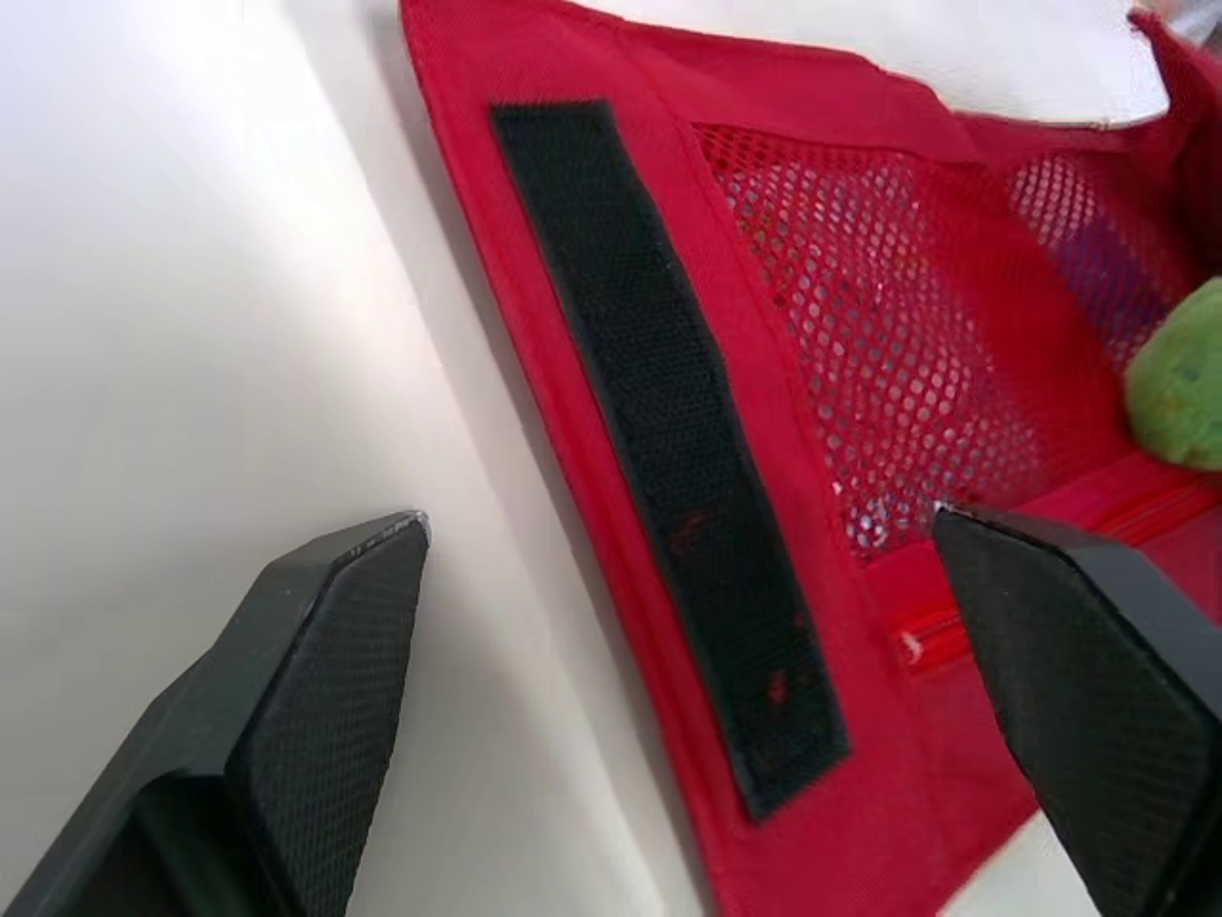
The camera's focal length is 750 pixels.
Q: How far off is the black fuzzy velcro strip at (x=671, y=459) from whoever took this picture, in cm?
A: Close to 11.0 centimetres.
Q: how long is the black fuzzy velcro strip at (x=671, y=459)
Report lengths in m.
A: Roughly 0.109 metres at its longest.
